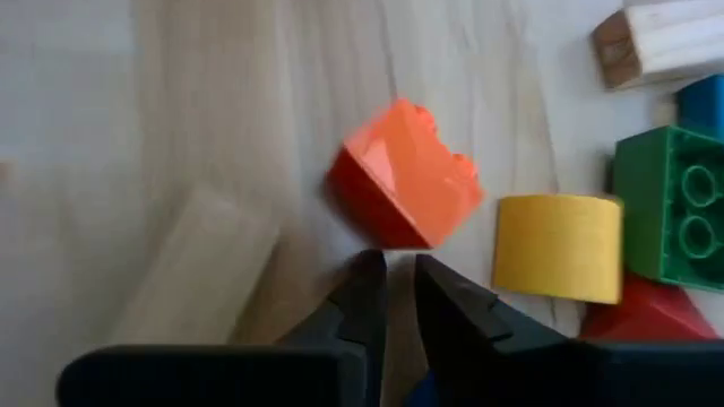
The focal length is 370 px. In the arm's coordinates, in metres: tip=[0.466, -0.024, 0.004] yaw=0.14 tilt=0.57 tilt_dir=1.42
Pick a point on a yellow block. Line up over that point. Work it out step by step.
Yellow block: at (558, 247)
Spot straight below the gripper: (398, 267)
Error right in the picture ≈ 0.042 m
Error up in the picture ≈ 0.006 m
Picture right, in the arm's axes = (cos(yaw), sin(yaw)) = (cos(0.14), sin(0.14)) = (0.990, 0.140)
Picture up, in the arm's axes = (-sin(yaw), cos(yaw)) = (-0.140, 0.990)
Move = error right * picture right + error up * picture up = 0.042 * (0.990, 0.140) + 0.006 * (-0.140, 0.990) = (0.041, 0.012) m
Target = tip + move = (0.466, -0.024) + (0.041, 0.012) = (0.507, -0.012) m
Distance to move = sqrt(0.041^2 + 0.012^2) = 0.043 m
Lined up already (within 0.02 m)? 0.043 >= 0.02, so no
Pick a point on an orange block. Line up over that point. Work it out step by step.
Orange block: at (405, 185)
Spot straight below the gripper: (398, 267)
Error right in the picture ≈ -0.007 m
Error up in the picture ≈ 0.018 m
Picture right, in the arm's axes = (cos(yaw), sin(yaw)) = (cos(0.14), sin(0.14)) = (0.990, 0.140)
Picture up, in the arm's axes = (-sin(yaw), cos(yaw)) = (-0.140, 0.990)
Move = error right * picture right + error up * picture up = -0.007 * (0.990, 0.140) + 0.018 * (-0.140, 0.990) = (-0.009, 0.017) m
Target = tip + move = (0.466, -0.024) + (-0.009, 0.017) = (0.457, -0.007) m
Distance to move = sqrt((-0.009)^2 + 0.017^2) = 0.019 m
Lined up already (within 0.02 m)? 0.019 < 0.02, so yes
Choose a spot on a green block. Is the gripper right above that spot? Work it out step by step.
Green block: at (673, 204)
Spot straight below the gripper: (398, 267)
Error right in the picture ≈ 0.085 m
Error up in the picture ≈ 0.020 m
Picture right, in the arm's axes = (cos(yaw), sin(yaw)) = (cos(0.14), sin(0.14)) = (0.990, 0.140)
Picture up, in the arm's axes = (-sin(yaw), cos(yaw)) = (-0.140, 0.990)
Move = error right * picture right + error up * picture up = 0.085 * (0.990, 0.140) + 0.020 * (-0.140, 0.990) = (0.081, 0.032) m
Target = tip + move = (0.466, -0.024) + (0.081, 0.032) = (0.547, 0.008) m
Distance to move = sqrt(0.081^2 + 0.032^2) = 0.087 m
Lined up (within 0.02 m)? 0.087 >= 0.02, so no
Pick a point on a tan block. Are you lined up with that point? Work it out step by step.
Tan block: at (192, 282)
Spot straight below the gripper: (398, 267)
Error right in the picture ≈ -0.059 m
Error up in the picture ≈ -0.005 m
Picture right, in the arm's axes = (cos(yaw), sin(yaw)) = (cos(0.14), sin(0.14)) = (0.990, 0.140)
Picture up, in the arm's axes = (-sin(yaw), cos(yaw)) = (-0.140, 0.990)
Move = error right * picture right + error up * picture up = -0.059 * (0.990, 0.140) + (-0.005) * (-0.140, 0.990) = (-0.058, -0.013) m
Target = tip + move = (0.466, -0.024) + (-0.058, -0.013) = (0.408, -0.037) m
Distance to move = sqrt((-0.058)^2 + (-0.013)^2) = 0.059 m
Lined up (within 0.02 m)? 0.059 >= 0.02, so no
